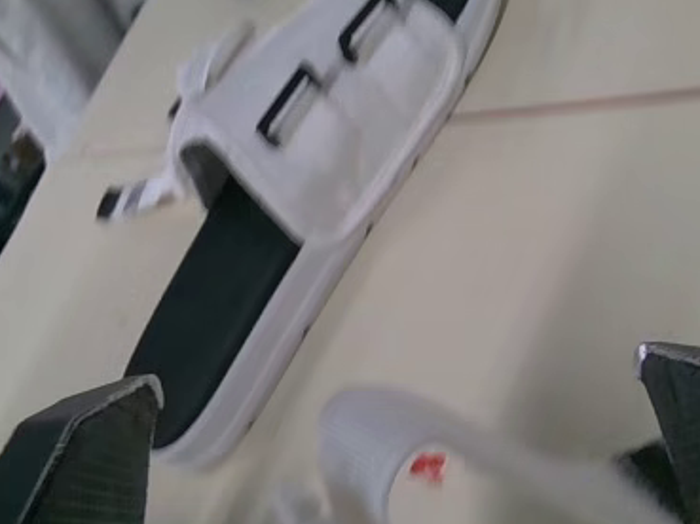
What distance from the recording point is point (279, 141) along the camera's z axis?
29.3 cm

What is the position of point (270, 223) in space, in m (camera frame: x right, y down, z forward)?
(-0.034, -0.016, 0.323)

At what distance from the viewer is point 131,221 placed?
0.494 meters

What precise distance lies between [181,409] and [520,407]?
0.490ft

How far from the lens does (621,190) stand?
234 millimetres

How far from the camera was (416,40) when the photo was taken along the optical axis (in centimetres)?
30.6

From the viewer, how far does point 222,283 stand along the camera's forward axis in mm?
327

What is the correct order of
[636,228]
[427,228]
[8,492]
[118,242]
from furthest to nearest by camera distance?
[118,242] > [427,228] > [636,228] > [8,492]

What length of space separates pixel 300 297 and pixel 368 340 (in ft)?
0.132

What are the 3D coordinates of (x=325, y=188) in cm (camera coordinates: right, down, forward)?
(-1.0, -2.8, 30.1)

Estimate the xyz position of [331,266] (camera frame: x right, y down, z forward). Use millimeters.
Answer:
(-8, 3, 308)

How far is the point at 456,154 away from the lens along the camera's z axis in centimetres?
30.1

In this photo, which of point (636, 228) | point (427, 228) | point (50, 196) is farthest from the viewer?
point (50, 196)

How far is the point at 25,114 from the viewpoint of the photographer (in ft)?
3.107

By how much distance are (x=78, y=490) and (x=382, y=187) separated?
246 mm

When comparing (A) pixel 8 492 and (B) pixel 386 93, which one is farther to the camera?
(B) pixel 386 93

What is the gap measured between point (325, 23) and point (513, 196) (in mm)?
114

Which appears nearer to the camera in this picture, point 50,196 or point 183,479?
point 183,479

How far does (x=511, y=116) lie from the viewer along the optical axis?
0.292 metres

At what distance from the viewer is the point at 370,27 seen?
30.3 centimetres

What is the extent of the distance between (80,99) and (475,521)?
0.823 meters

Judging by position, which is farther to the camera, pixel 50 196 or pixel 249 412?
pixel 50 196

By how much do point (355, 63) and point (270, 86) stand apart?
0.036 metres
